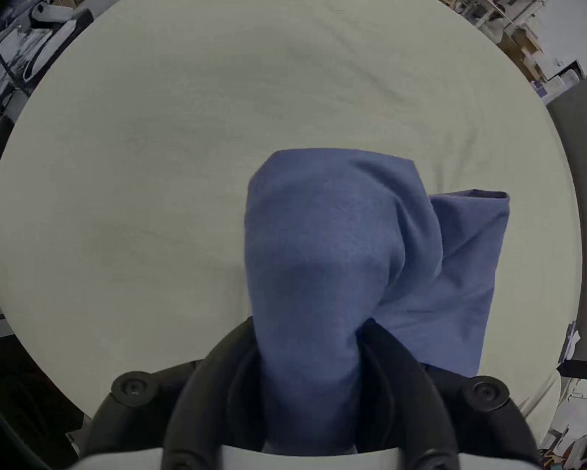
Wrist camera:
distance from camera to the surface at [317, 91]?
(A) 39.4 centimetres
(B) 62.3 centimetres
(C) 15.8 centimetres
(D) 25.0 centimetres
C
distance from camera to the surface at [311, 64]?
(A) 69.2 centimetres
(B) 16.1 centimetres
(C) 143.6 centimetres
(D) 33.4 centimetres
B
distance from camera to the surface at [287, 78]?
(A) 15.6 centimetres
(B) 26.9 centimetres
A
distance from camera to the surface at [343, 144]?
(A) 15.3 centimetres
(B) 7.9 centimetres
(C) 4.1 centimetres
A
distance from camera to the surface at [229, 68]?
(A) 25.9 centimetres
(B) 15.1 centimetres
B
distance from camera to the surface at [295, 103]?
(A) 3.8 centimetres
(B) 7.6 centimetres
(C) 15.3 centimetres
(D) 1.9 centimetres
C
